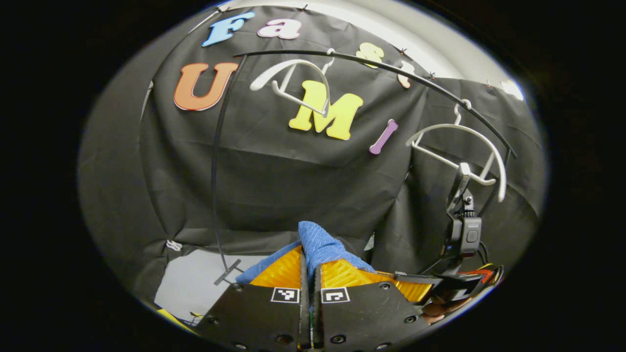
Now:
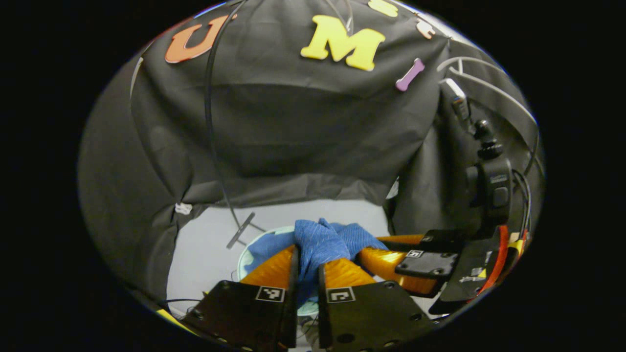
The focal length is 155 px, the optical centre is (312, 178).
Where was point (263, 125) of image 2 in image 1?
[253, 188]
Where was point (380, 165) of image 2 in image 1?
[356, 222]
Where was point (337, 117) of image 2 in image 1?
[316, 184]
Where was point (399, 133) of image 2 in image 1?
[373, 193]
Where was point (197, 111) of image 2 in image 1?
[198, 165]
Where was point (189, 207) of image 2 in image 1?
[179, 245]
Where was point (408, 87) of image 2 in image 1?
[381, 150]
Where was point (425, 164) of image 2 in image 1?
[398, 218]
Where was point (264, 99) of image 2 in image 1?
[256, 166]
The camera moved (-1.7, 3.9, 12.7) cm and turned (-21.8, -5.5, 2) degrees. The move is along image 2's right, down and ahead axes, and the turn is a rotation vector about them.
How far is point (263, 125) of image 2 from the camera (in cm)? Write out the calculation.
In image 1: (253, 188)
Lens distortion: too large to triangulate
Depth ≈ 58.6 cm
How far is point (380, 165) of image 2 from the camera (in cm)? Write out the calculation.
In image 1: (356, 222)
Lens distortion: too large to triangulate
Depth ≈ 89.7 cm
